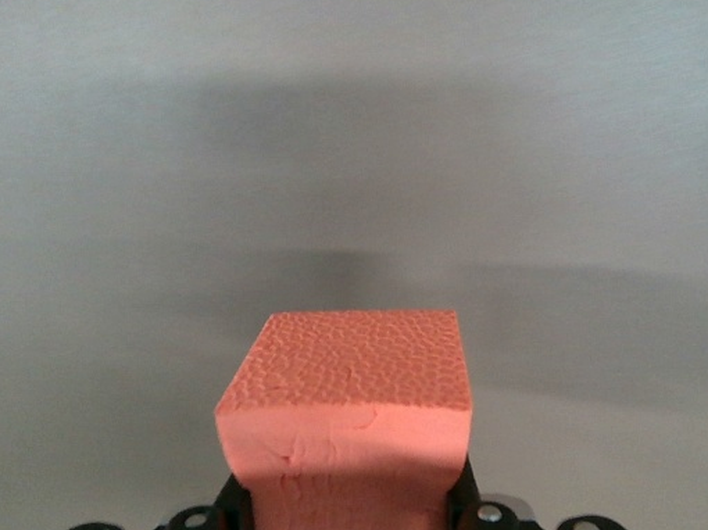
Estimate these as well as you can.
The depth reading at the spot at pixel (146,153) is twenty-nine centimetres.
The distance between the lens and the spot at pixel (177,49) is twenty-seven centimetres.
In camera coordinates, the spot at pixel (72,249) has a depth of thirty-two centimetres.
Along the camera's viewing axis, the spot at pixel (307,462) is thirteen centimetres out.
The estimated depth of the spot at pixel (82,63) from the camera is twenty-eight centimetres.
